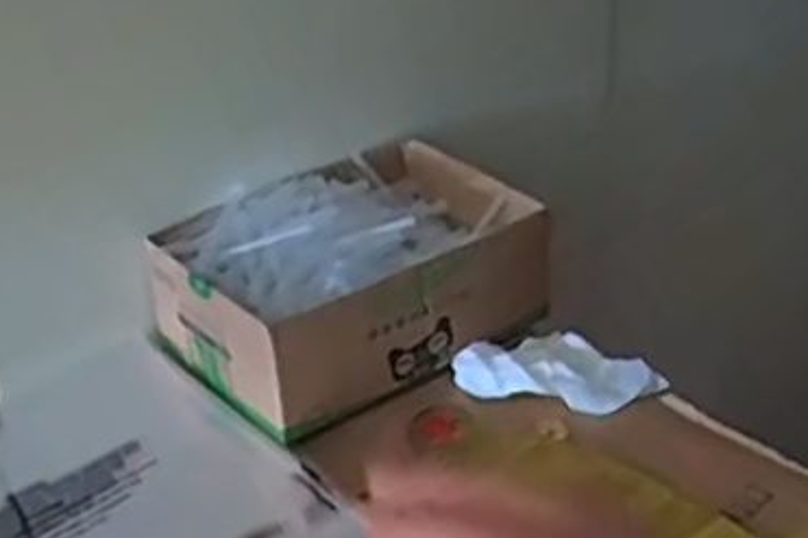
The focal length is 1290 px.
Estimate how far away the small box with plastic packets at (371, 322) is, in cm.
69.1
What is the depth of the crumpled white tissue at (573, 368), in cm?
65.9
